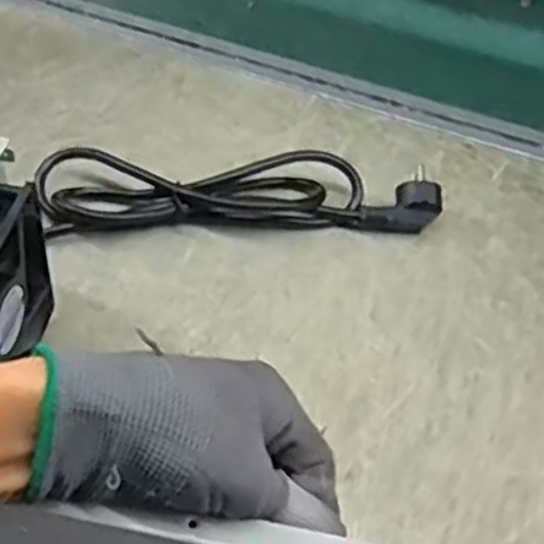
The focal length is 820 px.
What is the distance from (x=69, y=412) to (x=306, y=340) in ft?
0.995

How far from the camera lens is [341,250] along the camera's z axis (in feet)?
2.123

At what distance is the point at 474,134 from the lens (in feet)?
2.496

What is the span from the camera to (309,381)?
0.564 metres

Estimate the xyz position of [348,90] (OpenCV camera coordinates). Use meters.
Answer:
(0.076, -0.181, 0.802)

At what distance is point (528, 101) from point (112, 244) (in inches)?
16.81

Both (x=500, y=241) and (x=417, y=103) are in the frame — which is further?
(x=417, y=103)

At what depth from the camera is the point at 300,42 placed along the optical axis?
2.795 ft

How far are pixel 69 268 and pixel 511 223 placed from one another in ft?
1.176

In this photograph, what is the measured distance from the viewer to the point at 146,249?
636 mm

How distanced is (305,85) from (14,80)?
0.284 m

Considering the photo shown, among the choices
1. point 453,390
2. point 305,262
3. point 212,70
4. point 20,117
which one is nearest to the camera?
point 453,390

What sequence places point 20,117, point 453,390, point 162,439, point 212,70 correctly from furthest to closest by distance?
point 212,70 → point 20,117 → point 453,390 → point 162,439

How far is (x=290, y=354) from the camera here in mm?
581

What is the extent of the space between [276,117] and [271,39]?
0.439 ft

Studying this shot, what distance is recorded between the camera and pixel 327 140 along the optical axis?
740mm

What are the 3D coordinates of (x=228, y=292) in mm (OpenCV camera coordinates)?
(-33, 14, 619)

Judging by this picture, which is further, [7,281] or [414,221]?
[414,221]

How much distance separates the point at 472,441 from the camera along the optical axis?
0.546 metres

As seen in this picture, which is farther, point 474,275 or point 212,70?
point 212,70

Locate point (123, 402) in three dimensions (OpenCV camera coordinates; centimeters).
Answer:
(-5.6, 4.9, 31.2)

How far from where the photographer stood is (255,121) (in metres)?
0.758

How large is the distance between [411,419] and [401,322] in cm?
8.0
